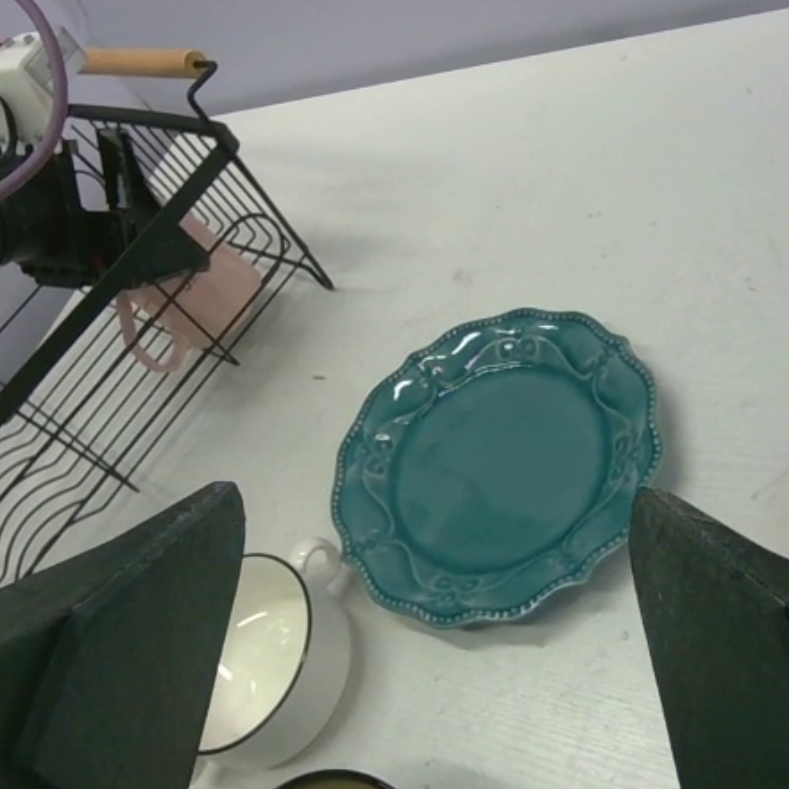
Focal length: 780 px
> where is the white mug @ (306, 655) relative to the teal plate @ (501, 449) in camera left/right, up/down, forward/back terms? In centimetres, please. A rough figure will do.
10 centimeters left, 10 centimeters down, 7 centimeters back
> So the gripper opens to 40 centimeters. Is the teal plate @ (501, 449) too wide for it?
No
